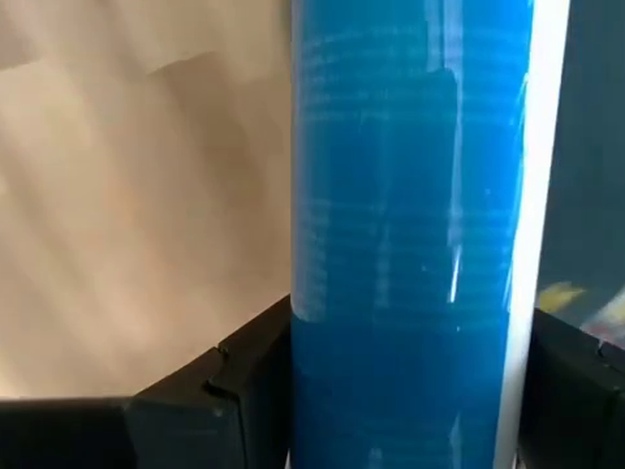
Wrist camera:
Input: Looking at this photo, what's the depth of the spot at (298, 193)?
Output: Its depth is about 7.3 centimeters.
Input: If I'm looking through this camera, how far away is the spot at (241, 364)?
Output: Depth: 6.8 centimeters.
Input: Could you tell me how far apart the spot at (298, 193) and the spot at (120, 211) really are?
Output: Around 19.3 centimeters, point to point.
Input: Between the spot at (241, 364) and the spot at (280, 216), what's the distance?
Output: Estimated: 21.0 centimeters.
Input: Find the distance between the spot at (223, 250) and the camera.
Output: Depth: 26.3 centimeters.
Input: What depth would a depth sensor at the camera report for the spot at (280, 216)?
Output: About 27.6 centimeters.
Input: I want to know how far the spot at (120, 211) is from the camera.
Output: It's about 23.7 centimeters away.
